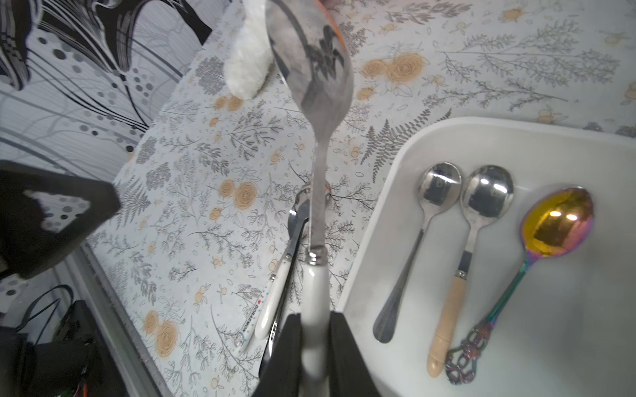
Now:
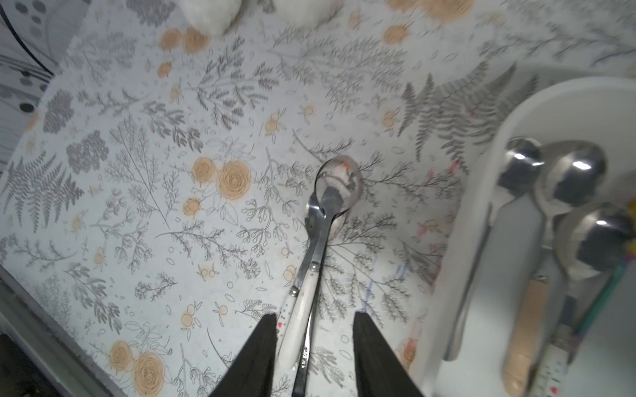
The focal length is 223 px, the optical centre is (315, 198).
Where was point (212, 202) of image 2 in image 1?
[228, 211]
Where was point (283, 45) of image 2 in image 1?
[289, 103]
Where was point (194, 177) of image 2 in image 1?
[220, 193]
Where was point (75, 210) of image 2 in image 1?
[143, 215]
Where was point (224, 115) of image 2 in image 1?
[245, 151]
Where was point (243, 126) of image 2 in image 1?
[257, 158]
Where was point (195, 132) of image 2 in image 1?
[226, 162]
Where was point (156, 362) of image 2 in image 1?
[172, 329]
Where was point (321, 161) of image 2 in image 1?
[305, 182]
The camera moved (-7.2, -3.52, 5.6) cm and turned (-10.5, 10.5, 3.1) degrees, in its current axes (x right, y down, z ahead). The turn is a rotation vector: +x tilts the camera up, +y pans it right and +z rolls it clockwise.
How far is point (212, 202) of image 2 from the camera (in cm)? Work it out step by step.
Same point in image 1: (228, 211)
Lens distortion: small
Without the rotation = (228, 211) rotated by (10.5, -10.5, -3.1) degrees = (176, 176)
Parallax in x = 176 - 212 = -36 px
Pixels from centre = 176 - 315 = -139 px
Depth = (focal length * move right - pixels from centre * move ahead) / parallax = (223 * (-7.2) - (-139) * 5.6) / (-36) = (-1605.6 - (-778.4)) / (-36) = -827.2 / (-36) = 23.0 cm
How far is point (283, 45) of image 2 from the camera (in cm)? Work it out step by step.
Same point in image 1: (289, 103)
Lens distortion: small, but non-square pixels can throw off triangulation
Depth by eye: about 24.1 cm
